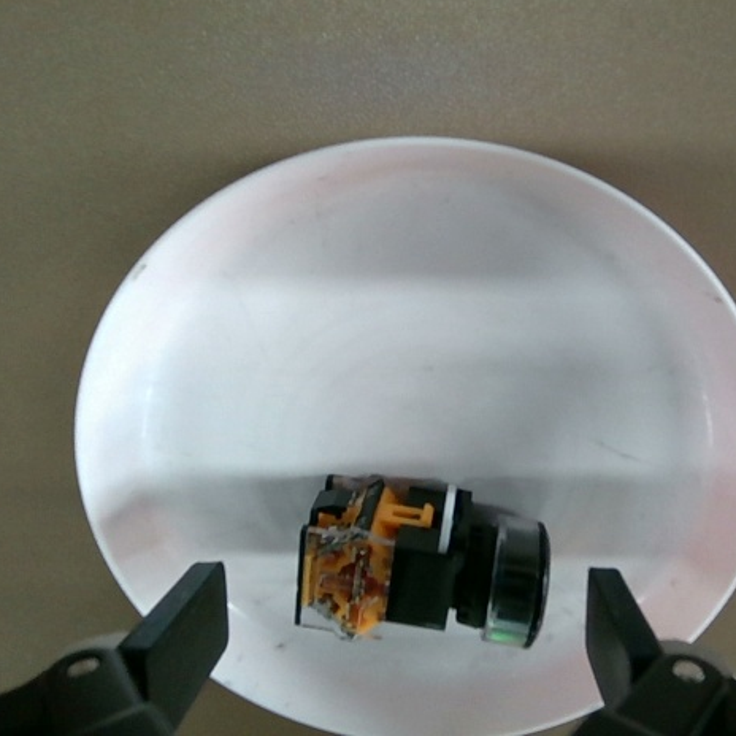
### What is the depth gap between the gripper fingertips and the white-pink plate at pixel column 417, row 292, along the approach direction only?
9 millimeters

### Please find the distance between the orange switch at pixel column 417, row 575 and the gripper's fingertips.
3 millimeters

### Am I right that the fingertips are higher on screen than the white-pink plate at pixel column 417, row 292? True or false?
false

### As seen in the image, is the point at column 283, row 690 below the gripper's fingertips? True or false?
true

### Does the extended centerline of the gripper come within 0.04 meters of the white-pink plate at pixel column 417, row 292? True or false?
false

